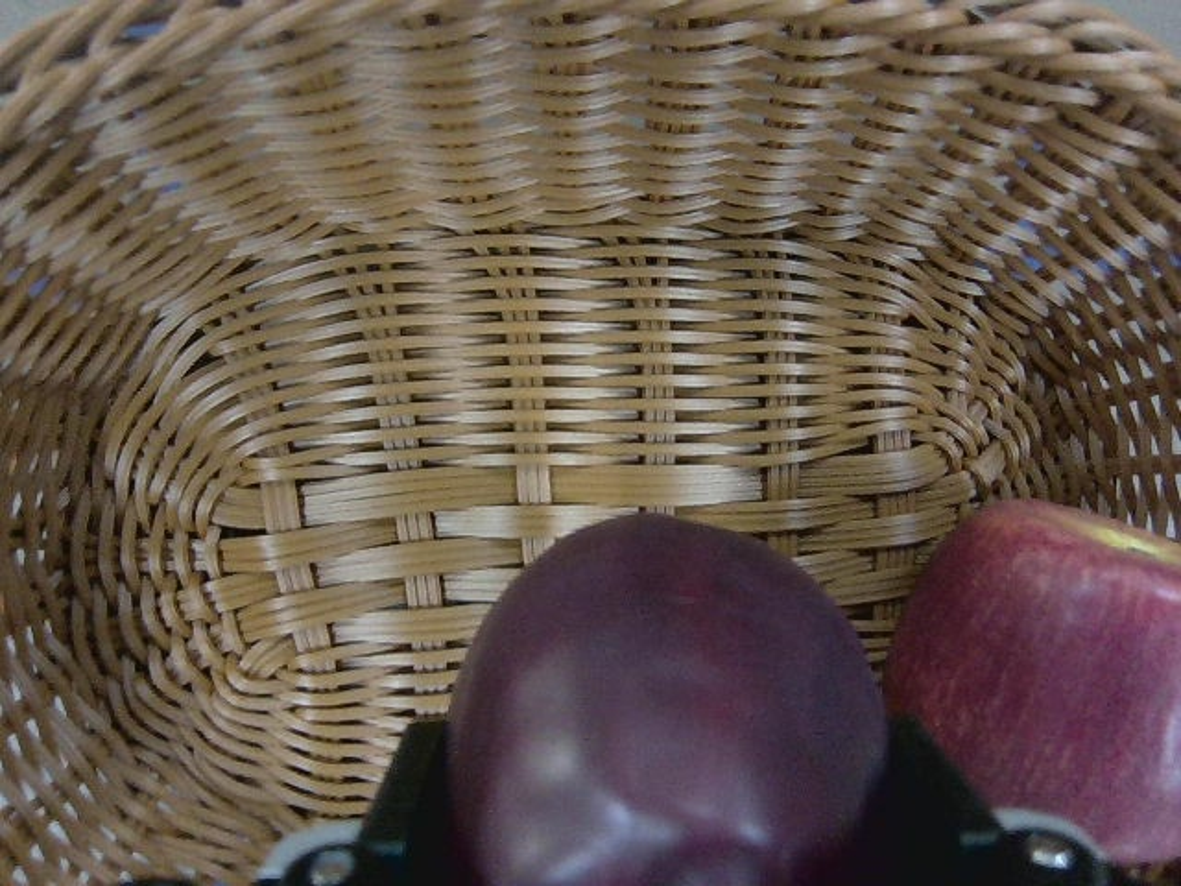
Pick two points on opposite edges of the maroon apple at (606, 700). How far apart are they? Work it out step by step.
Real size ≈ 6.8 cm
Endpoints: (454, 700), (881, 700)
Size in pixels = 881 - 454 = 427 px
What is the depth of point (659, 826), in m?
0.111
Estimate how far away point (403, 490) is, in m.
0.219
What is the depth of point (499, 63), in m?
0.177
